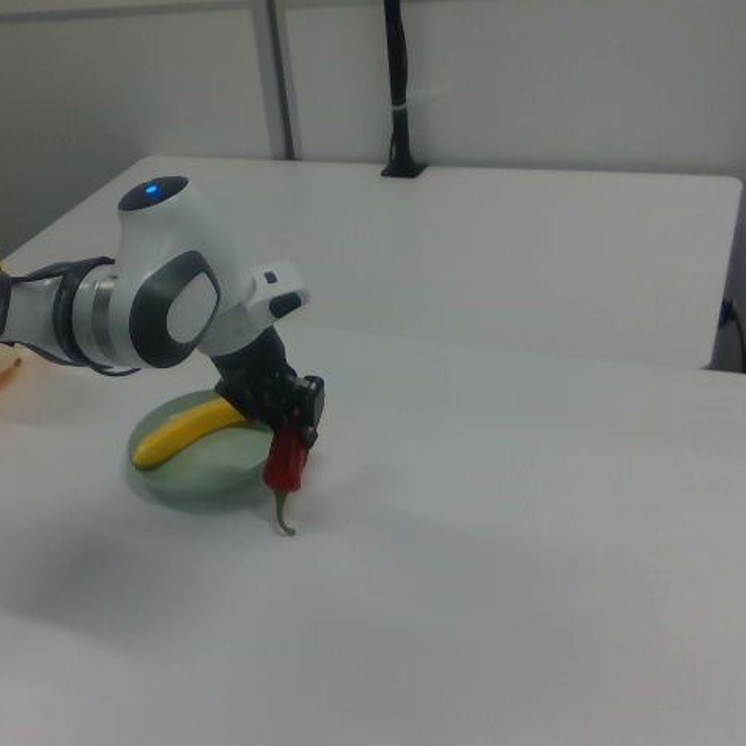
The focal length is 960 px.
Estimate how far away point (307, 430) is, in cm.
105.4
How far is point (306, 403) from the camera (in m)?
1.004
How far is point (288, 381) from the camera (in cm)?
99.8
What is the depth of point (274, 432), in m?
1.081
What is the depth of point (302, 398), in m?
1.003
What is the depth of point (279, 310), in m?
0.946
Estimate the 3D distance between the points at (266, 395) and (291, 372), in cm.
3.8
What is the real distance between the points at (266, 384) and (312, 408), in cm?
5.5
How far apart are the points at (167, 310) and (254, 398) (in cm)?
23.6
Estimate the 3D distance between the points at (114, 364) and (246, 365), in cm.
15.3
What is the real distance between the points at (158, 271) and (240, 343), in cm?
14.0
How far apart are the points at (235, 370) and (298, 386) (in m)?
0.073
